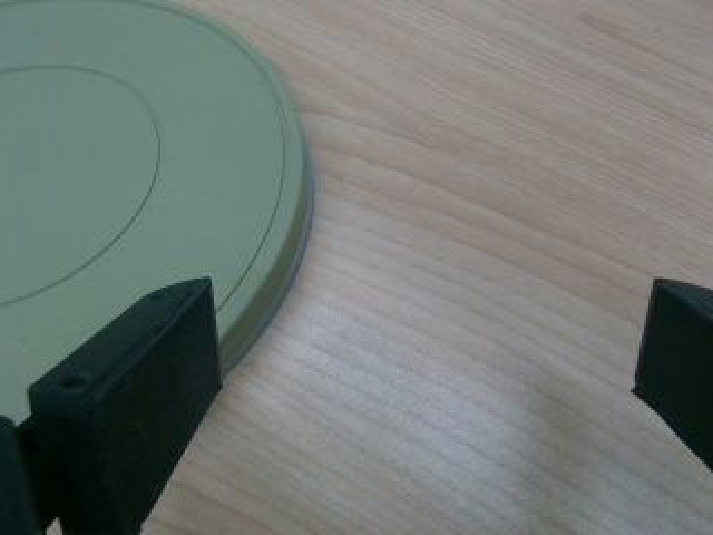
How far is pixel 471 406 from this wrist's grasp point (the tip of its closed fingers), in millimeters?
30

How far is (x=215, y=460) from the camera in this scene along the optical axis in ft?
0.380

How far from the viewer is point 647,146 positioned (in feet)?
0.506

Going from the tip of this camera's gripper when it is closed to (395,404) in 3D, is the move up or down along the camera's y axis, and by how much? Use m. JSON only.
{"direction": "down", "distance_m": 0.026}

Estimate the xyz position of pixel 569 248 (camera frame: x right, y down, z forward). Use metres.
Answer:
(0.062, -0.006, 0.138)

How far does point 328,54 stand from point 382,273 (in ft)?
0.301

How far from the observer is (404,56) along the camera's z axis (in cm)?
17.7

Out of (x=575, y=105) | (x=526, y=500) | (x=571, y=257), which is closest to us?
(x=526, y=500)

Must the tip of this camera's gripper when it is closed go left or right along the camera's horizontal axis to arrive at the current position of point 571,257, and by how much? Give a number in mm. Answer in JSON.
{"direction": "right", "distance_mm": 46}

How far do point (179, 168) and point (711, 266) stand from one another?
0.157m

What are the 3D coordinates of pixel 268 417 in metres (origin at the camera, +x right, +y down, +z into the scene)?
(-0.021, 0.037, 0.120)

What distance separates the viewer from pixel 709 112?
160 mm

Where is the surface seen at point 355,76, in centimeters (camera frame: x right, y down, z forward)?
(0.0, -6.8, 17.2)

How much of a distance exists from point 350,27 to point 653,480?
0.176 m

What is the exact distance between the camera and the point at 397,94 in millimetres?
168

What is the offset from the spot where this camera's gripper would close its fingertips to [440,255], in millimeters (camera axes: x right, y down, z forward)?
(8, -12, 27)

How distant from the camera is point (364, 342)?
0.127 meters

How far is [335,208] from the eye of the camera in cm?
14.7

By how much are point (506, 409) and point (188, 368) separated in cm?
7.7

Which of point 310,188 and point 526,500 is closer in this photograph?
point 526,500

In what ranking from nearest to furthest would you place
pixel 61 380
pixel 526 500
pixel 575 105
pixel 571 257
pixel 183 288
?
pixel 61 380 → pixel 183 288 → pixel 526 500 → pixel 571 257 → pixel 575 105

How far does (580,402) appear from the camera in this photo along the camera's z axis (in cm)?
11.8

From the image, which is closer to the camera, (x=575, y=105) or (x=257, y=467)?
(x=257, y=467)

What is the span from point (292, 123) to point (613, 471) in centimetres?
12.8

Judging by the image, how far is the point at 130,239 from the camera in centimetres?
13.1

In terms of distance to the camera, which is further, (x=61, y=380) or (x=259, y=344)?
(x=259, y=344)

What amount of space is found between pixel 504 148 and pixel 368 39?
0.069 metres
